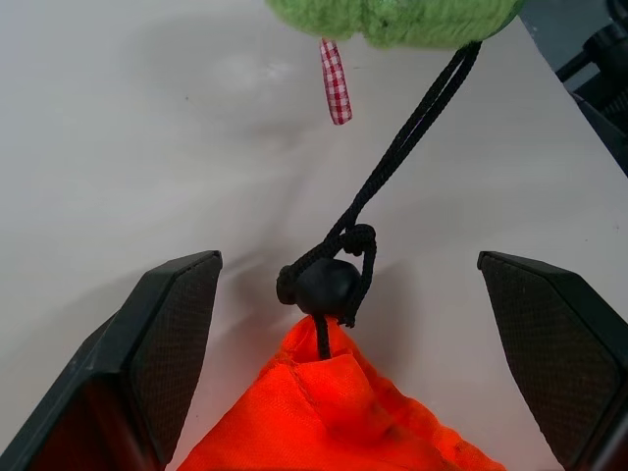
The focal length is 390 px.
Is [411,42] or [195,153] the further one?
[195,153]

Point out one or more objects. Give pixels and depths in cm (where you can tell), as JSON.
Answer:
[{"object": "black cord", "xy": [412, 128]}, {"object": "red-and-white checked tag", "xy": [335, 79], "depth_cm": 10.2}, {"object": "orange pouch", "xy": [333, 422], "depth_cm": 7.9}]

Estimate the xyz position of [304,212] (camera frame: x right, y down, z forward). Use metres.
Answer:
(-0.003, -0.008, 0.123)

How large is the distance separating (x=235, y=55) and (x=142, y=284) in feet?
0.32

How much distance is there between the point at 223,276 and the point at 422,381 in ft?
0.21

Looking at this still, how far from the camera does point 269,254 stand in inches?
4.54

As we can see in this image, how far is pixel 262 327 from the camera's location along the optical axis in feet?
0.35

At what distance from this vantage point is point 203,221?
11.4 centimetres

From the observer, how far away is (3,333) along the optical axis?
92mm

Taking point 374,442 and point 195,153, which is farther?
point 195,153

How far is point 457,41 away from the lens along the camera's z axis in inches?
3.38

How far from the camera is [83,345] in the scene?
0.06m

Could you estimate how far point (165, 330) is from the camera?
2.72 inches

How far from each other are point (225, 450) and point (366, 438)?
0.094 feet

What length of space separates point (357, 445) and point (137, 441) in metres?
0.04

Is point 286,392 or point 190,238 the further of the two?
point 190,238

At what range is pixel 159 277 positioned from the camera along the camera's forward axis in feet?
0.25

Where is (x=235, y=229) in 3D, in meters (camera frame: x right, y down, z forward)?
(-0.024, -0.002, 0.116)
